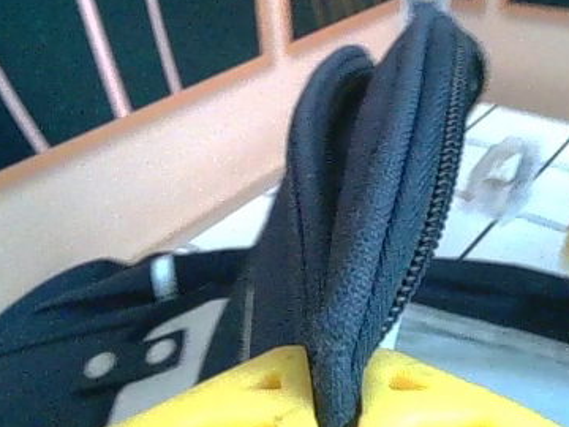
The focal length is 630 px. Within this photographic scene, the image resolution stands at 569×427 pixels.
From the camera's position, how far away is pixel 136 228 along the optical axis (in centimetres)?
54.5

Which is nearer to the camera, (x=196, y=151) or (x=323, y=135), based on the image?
(x=323, y=135)

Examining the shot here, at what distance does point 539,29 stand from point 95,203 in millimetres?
526

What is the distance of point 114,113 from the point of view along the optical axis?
0.495m

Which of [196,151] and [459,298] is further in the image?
[196,151]

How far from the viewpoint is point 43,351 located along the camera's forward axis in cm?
38.6

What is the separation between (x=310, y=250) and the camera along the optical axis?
3.66 inches

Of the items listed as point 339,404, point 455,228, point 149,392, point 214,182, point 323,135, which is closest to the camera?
point 339,404

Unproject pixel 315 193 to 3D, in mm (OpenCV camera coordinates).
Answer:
(5, -3, 98)

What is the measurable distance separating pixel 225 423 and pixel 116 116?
45.3 centimetres

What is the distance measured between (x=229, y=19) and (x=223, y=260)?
0.245m

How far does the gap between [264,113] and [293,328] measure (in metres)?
0.547

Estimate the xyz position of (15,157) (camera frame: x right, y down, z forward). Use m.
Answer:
(-0.190, -0.040, 0.445)

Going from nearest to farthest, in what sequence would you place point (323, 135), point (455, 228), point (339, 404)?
point (339, 404) < point (323, 135) < point (455, 228)

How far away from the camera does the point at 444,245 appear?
1.677 feet

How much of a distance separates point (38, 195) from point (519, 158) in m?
0.420

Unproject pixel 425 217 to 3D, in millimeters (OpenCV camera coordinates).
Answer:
(19, 0, 85)

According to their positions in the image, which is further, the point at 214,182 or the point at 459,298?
the point at 214,182

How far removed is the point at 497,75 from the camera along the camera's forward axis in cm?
75.4

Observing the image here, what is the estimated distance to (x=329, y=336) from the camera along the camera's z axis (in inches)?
3.08

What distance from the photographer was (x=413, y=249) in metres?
0.084

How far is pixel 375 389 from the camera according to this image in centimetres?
8.0

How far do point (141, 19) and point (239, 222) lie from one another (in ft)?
0.630
